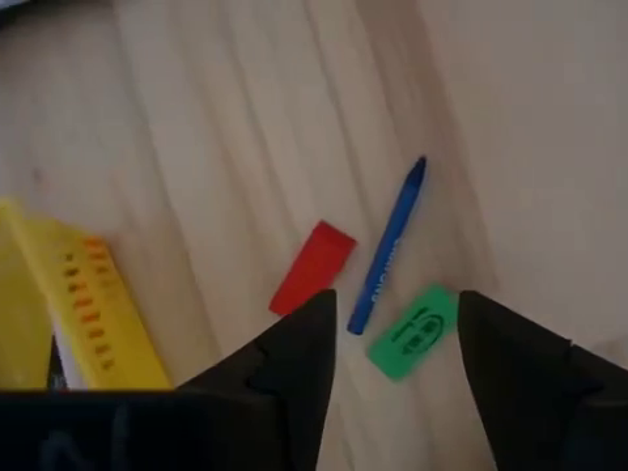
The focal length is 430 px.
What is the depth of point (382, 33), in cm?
20.1
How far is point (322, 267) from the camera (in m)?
0.201
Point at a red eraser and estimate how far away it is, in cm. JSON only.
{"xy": [313, 267], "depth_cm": 20.2}
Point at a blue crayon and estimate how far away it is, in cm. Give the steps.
Location: (386, 246)
Edge pixels: (353, 332), (423, 156)
Span in pixels = √((423 − 353)² + (332 − 156)²) = 189 px
Real span ≈ 9.0 cm
Depth = focal length × real span ÷ span in pixels = 430 × 9.0 ÷ 189 = 20.5 cm
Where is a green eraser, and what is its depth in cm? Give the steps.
Location: (412, 332)
Edge pixels: (380, 369), (455, 291)
Span in pixels = √((455 − 380)² + (369 − 291)²) = 108 px
Real span ≈ 5.2 cm
Depth = focal length × real span ÷ span in pixels = 430 × 5.2 ÷ 108 = 20.7 cm
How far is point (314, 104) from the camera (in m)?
0.205
